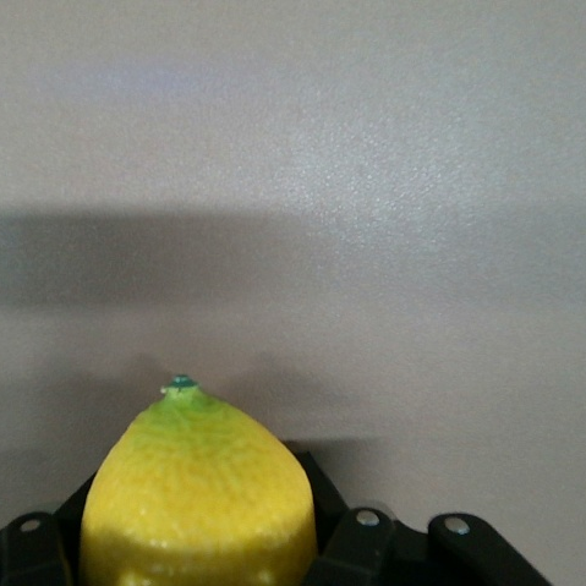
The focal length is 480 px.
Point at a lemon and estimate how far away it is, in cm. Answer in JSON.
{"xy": [200, 500], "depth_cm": 10.1}
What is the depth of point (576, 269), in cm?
14.5
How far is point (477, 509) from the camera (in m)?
0.16
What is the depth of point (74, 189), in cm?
13.7
